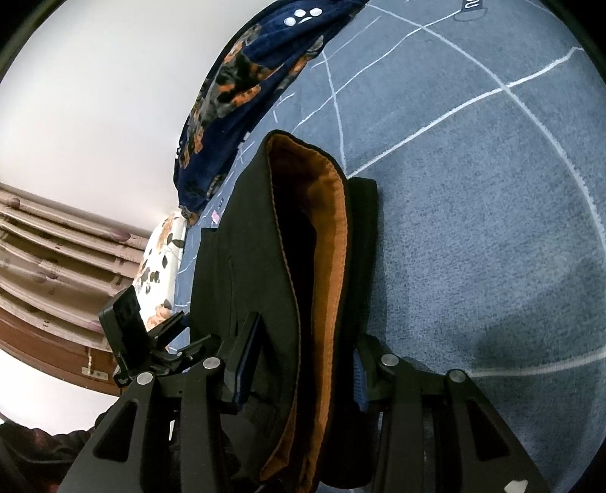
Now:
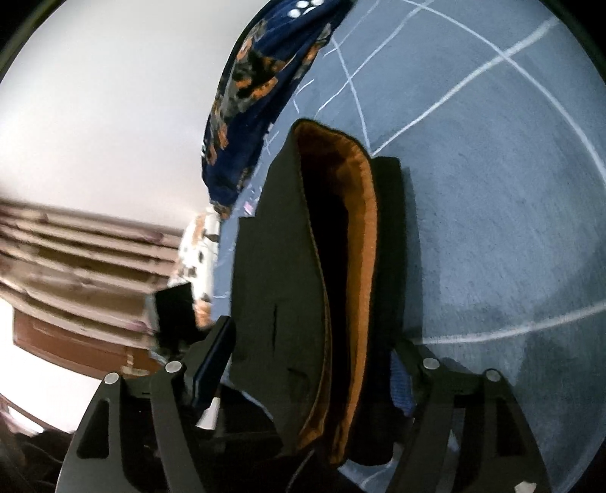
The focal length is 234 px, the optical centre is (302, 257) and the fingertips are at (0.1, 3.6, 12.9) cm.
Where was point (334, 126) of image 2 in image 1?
[309, 142]
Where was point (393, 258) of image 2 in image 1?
[361, 286]
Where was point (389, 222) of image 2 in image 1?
[360, 247]
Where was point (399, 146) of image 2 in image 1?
[377, 170]
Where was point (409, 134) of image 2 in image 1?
[390, 158]
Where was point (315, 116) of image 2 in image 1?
[293, 130]
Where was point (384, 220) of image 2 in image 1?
[354, 244]
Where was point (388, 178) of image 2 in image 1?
[363, 201]
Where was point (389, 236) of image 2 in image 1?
[359, 261]
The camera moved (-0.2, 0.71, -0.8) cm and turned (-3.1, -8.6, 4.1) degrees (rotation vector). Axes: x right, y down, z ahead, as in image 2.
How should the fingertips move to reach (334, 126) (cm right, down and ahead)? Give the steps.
Match in image 1: (309, 142)
Lens distortion: too large to triangulate
Depth by eye ~ 21.1 cm
Right of the camera ~ 3.3 cm
Down from the camera ~ -13.4 cm
From the fingertips = (right, down, depth) - fingertips = (3.3, -13.4, 21.1) - (0.1, 3.6, 12.9) = (3.2, -17.0, 8.2) cm
Is that point where the fingertips would close? no
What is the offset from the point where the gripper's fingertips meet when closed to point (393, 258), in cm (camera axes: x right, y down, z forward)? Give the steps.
Match in image 1: (361, 286)
Lens distortion: too large to triangulate
Depth by eye ~ 11.6 cm
Right of the camera ~ 4.8 cm
Down from the camera ~ 0.0 cm
From the fingertips = (right, down, depth) - fingertips = (4.8, 0.0, 11.6) - (0.1, 3.6, 12.9) = (4.7, -3.6, -1.3) cm
Is that point where the fingertips would close? no
